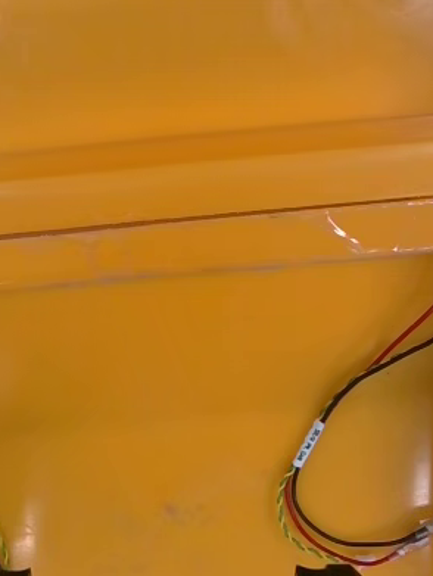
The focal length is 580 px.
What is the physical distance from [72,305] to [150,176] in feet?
0.308

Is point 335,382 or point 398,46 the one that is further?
point 335,382

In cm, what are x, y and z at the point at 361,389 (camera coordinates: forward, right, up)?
(25.7, 6.2, -4.4)

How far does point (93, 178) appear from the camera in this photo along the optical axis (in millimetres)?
161

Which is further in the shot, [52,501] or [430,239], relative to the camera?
[52,501]

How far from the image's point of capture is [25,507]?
26.2cm

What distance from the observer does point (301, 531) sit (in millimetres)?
276

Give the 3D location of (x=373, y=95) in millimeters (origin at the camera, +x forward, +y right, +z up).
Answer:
(222, 58, 71)

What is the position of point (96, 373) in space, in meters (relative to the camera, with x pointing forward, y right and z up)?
(0.246, -0.052, -0.037)

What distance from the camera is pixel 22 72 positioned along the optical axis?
0.209 metres

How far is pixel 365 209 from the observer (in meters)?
0.167

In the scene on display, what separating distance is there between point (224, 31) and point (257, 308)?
0.106m

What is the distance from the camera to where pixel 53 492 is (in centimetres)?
26.1

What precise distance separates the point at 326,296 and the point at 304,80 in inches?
3.34

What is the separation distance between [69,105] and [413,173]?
0.124 m

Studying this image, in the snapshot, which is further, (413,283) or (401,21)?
(413,283)

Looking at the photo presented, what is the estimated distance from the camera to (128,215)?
0.164 metres

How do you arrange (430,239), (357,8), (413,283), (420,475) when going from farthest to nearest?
(420,475), (413,283), (357,8), (430,239)

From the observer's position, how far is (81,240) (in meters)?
0.165

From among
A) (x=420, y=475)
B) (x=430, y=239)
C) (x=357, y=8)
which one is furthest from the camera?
(x=420, y=475)

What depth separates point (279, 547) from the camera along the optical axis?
0.278 metres

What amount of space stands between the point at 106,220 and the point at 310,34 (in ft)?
0.358

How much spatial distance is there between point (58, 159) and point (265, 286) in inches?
3.78
